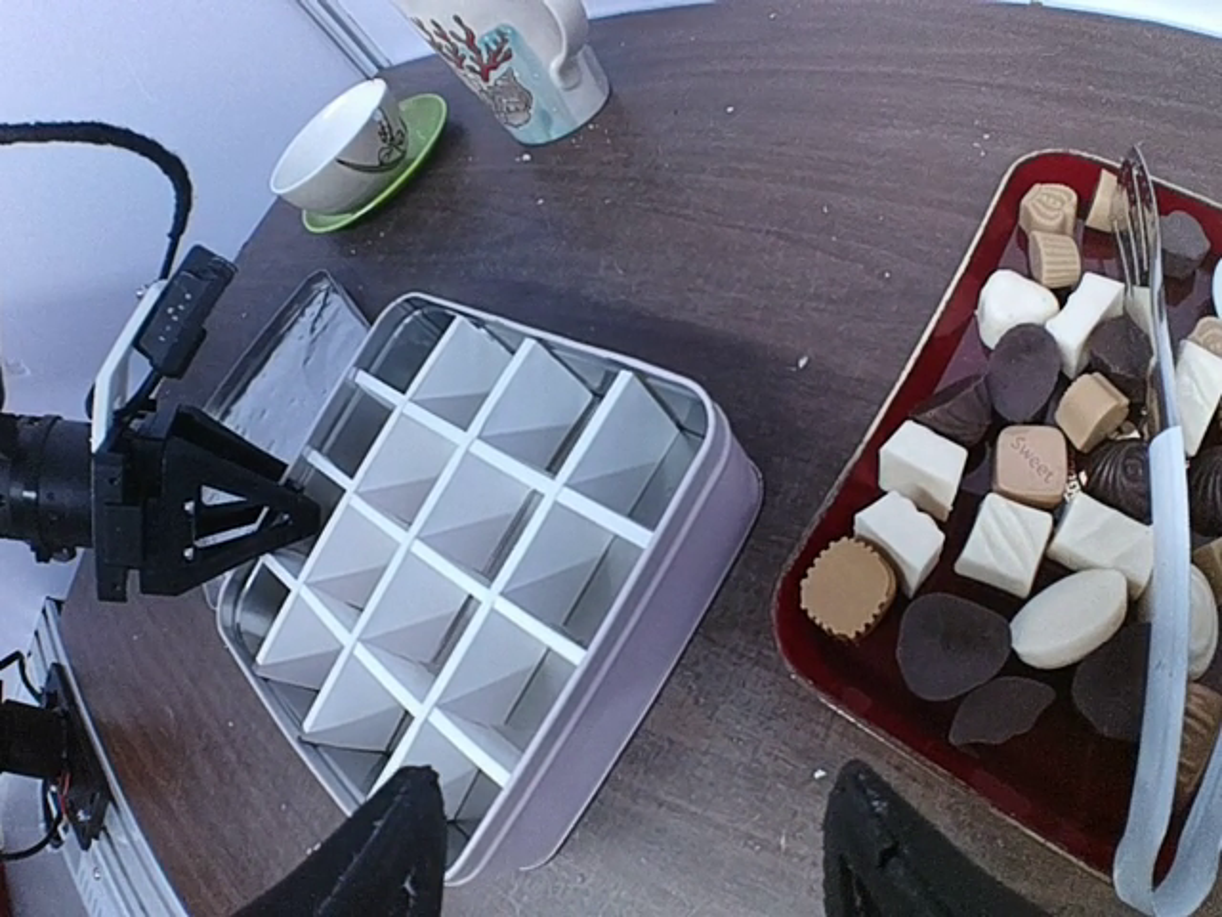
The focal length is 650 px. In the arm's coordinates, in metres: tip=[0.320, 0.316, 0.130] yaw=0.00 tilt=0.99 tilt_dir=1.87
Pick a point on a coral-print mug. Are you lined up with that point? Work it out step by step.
Coral-print mug: pixel (520, 52)
Spot straight below the gripper: (785, 782)
Error right in the image ~ -0.075 m
Error up in the image ~ 0.362 m
Image right, in the arm's axes = (cos(yaw), sin(yaw)) = (cos(0.00), sin(0.00)) = (1.000, 0.000)
Image up, in the arm's axes = (-sin(yaw), cos(yaw)) = (0.000, 1.000)
Move = error right * image right + error up * image up = -0.075 * (1.000, 0.000) + 0.362 * (0.000, 1.000) = (-0.075, 0.362) m
Goal = tip + move = (0.320, 0.316) + (-0.075, 0.362) = (0.245, 0.678) m
Length of the move = sqrt((-0.075)**2 + 0.362**2) = 0.370 m
Lined up (within 0.02 m)? 0.370 >= 0.02, so no
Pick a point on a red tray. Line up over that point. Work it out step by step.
Red tray: pixel (1058, 778)
Spot straight below the gripper: (785, 782)
Error right in the image ~ 0.087 m
Error up in the image ~ -0.013 m
Image right, in the arm's axes = (cos(yaw), sin(yaw)) = (cos(0.00), sin(0.00)) = (1.000, 0.000)
Image up, in the arm's axes = (-sin(yaw), cos(yaw)) = (0.000, 1.000)
Move = error right * image right + error up * image up = 0.087 * (1.000, 0.000) + (-0.013) * (0.000, 1.000) = (0.087, -0.013) m
Goal = tip + move = (0.320, 0.316) + (0.087, -0.013) = (0.407, 0.303) m
Length of the move = sqrt(0.087**2 + (-0.013)**2) = 0.088 m
Already lined up (within 0.02 m)? 0.088 >= 0.02, so no
